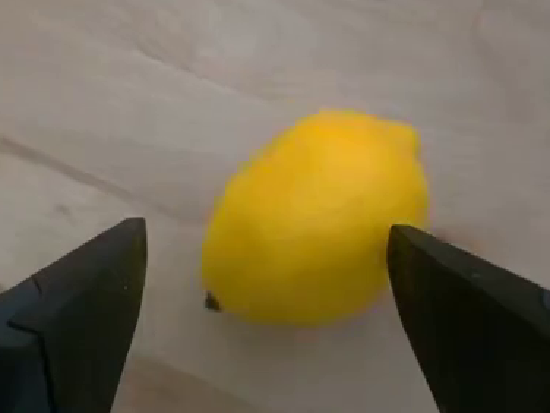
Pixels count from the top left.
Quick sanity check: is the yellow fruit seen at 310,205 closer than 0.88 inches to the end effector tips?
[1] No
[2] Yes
[2] Yes

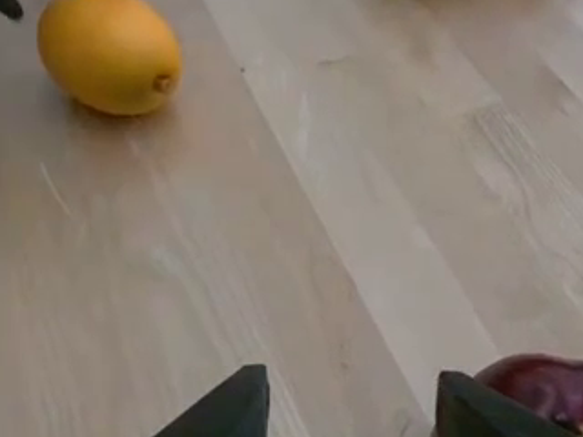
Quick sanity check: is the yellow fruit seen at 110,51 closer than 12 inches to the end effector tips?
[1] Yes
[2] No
[1] Yes

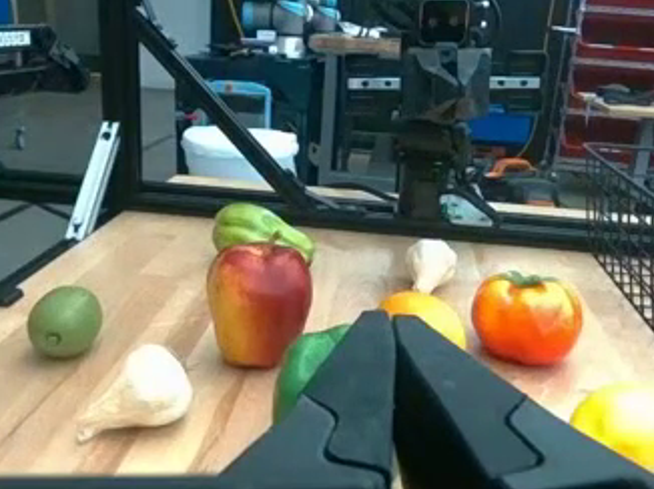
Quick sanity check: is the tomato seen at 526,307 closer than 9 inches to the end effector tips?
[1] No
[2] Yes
[1] No

